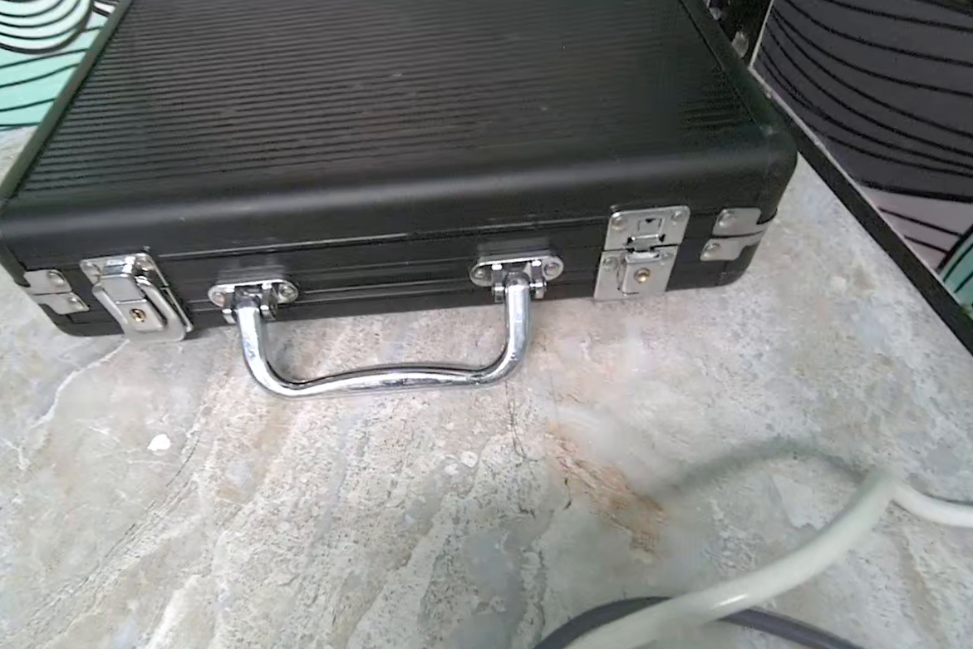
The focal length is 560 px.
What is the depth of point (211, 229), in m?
0.21
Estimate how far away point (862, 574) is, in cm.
18.0
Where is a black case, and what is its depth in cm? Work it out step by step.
Location: (348, 125)
Edge pixels: (8, 174), (763, 95)
Apparent size = sqrt((763 - 8)^2 + (174 - 95)^2) = 759 px
Physical size: about 29.5 cm
Distance = focal length * physical size / apparent size = 560 * 29.5 / 759 = 21.8 cm
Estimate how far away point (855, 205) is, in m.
0.28
